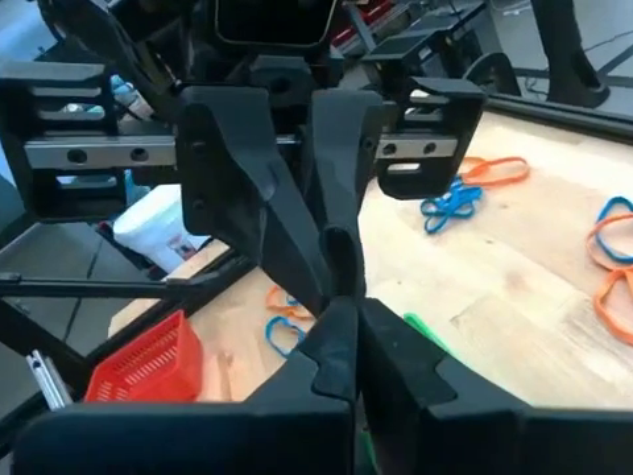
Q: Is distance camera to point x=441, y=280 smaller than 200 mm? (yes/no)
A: no
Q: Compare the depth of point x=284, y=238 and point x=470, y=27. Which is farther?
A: I'd go with point x=470, y=27.
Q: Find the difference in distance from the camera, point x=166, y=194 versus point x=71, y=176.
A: The gap is 2139 mm.
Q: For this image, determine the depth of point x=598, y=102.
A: I'd estimate 1773 mm.
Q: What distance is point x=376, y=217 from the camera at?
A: Point x=376, y=217 sits about 576 mm away.
